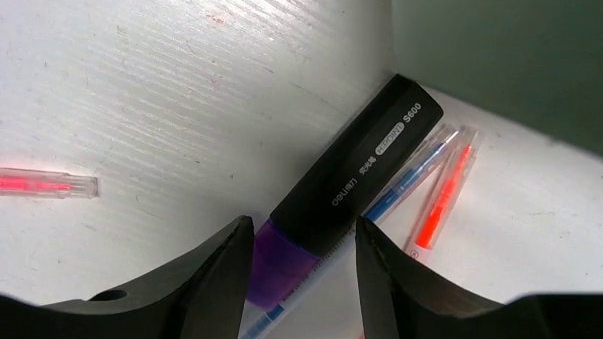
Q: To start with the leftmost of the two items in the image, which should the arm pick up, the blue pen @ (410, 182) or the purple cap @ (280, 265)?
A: the purple cap
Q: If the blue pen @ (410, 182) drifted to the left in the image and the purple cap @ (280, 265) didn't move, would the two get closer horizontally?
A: yes
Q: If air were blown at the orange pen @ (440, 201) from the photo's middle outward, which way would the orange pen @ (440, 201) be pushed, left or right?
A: right
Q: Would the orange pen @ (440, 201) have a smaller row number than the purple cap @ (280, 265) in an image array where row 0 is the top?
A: yes
